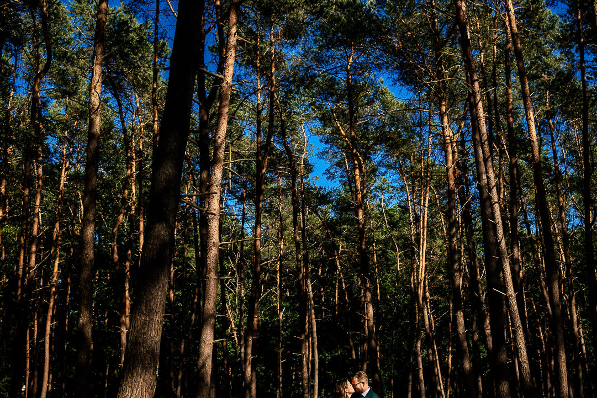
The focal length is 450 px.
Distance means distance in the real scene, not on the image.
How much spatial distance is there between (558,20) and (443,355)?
2445 cm

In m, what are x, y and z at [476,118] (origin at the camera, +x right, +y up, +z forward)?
(4.00, 1.79, 10.00)

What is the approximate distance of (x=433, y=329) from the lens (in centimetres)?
2187

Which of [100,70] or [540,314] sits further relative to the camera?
[540,314]

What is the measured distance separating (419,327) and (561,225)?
6.76 metres

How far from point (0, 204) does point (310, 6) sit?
1055 centimetres

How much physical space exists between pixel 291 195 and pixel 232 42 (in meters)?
9.28

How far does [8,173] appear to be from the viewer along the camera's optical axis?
13.6 meters

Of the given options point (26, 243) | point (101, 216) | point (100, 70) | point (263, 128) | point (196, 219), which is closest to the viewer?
point (100, 70)

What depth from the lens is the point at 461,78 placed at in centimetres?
1384

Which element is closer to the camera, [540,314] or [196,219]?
[196,219]

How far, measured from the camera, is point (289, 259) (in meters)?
28.5

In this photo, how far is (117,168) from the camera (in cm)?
2117

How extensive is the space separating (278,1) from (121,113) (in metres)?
5.43

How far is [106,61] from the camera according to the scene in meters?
12.9

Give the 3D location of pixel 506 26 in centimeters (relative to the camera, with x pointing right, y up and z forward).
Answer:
(535, 441, 1156)

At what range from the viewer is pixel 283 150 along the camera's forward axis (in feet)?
62.8

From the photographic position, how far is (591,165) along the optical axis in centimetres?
1543

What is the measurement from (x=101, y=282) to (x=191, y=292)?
517cm

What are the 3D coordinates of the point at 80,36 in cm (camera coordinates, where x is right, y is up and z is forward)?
(-634, 474, 1419)

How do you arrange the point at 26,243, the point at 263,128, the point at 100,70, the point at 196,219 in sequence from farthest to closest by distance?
the point at 263,128
the point at 196,219
the point at 26,243
the point at 100,70

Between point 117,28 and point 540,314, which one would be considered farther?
point 540,314

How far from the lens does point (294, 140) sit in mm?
19067
